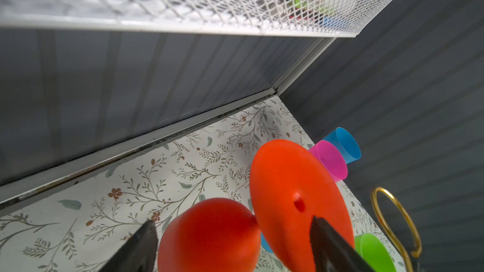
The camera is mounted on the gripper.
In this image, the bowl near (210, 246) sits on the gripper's left.
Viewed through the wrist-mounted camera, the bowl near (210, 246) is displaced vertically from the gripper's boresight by 2.2 in down.
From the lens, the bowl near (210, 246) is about 5.7 in away.
